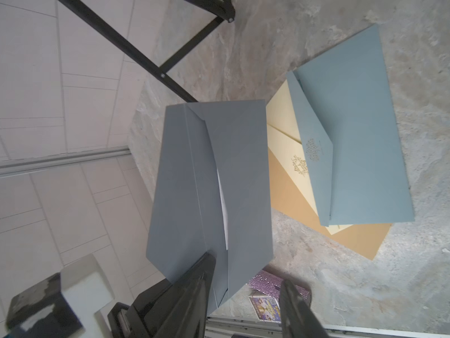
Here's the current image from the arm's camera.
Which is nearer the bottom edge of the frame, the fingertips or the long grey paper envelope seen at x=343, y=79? the fingertips
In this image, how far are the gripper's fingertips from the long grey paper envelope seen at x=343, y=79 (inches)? ~10.5 inches
